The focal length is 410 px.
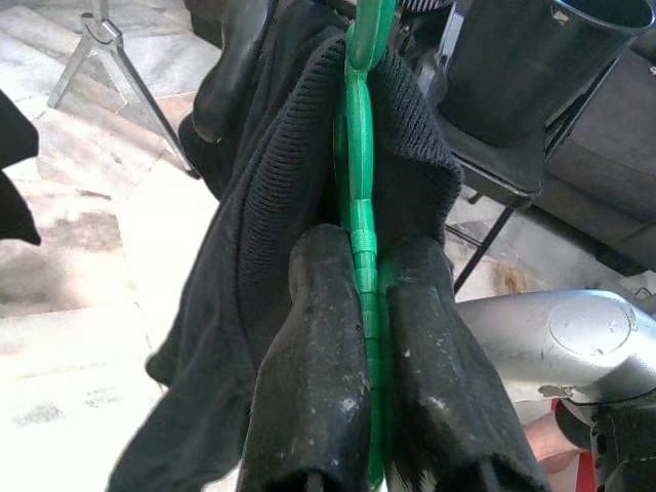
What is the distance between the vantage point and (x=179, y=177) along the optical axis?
3.352 feet

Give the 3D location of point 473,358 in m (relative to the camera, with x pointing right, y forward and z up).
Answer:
(0.022, 0.061, -0.016)

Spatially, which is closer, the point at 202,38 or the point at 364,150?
the point at 364,150

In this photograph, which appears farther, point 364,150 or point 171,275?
point 171,275

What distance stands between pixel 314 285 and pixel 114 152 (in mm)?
1093

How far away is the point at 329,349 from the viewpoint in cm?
6.0

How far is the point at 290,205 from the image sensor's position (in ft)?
0.382

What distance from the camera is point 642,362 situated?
0.281 m

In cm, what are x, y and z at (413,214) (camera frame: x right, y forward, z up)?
(2.2, 10.4, 0.9)

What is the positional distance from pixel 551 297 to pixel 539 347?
4.4cm

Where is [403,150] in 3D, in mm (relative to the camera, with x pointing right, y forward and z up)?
(17, 91, 22)

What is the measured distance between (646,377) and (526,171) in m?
0.609

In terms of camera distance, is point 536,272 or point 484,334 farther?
point 536,272

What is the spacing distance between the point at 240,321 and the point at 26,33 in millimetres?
1389

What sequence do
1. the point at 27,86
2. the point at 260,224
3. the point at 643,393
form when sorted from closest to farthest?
the point at 260,224 < the point at 643,393 < the point at 27,86

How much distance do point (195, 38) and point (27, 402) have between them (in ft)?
3.703

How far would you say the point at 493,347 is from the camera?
0.326 meters

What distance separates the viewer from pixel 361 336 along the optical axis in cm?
6.4

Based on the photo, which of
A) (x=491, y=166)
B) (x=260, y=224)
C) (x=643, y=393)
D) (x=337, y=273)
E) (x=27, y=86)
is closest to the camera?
(x=337, y=273)

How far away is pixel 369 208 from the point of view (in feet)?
0.296

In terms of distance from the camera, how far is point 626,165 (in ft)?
3.424

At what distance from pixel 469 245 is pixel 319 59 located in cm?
118.9

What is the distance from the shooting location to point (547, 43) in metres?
0.640
